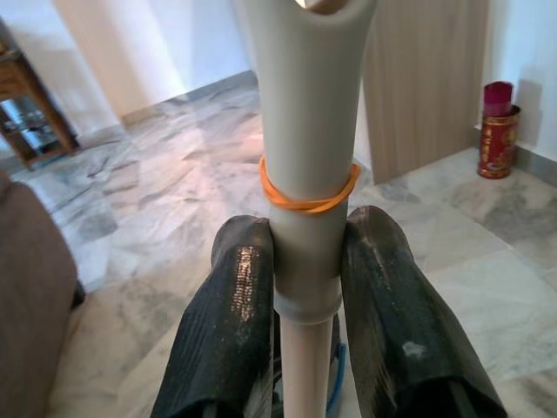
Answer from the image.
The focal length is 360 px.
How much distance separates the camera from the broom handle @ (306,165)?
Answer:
I'd estimate 74 mm.
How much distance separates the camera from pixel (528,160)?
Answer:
I'd estimate 1145 mm.
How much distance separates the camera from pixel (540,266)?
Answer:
I'd estimate 903 mm.
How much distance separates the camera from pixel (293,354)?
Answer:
I'd estimate 121 mm.
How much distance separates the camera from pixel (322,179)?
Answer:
I'd estimate 77 mm.
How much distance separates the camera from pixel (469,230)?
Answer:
I'd estimate 1041 mm.
